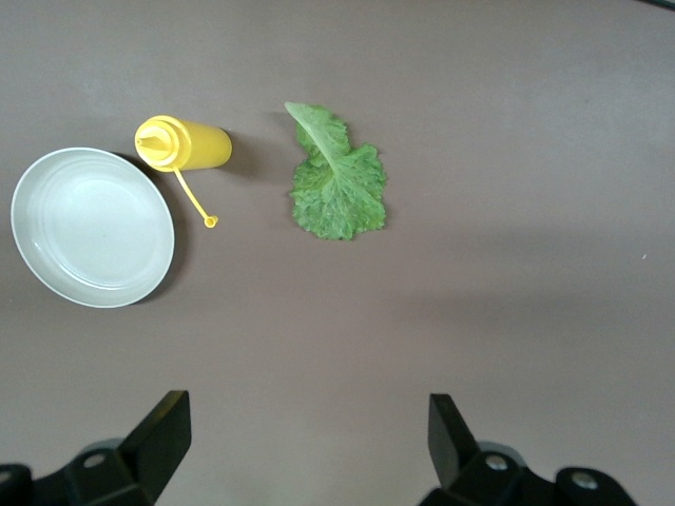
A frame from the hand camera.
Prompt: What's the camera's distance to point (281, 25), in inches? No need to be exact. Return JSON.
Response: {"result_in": 18}

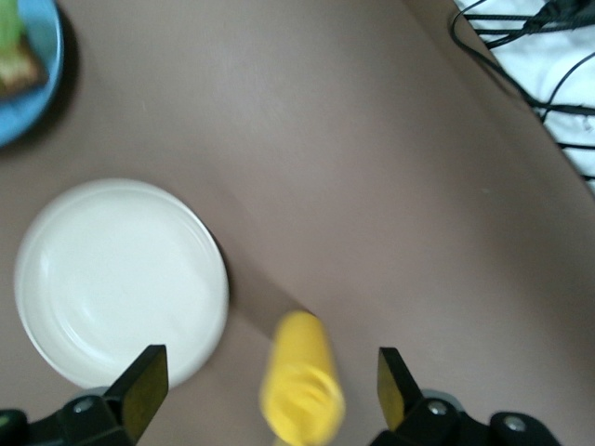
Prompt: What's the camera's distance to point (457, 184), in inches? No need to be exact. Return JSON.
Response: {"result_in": 14}

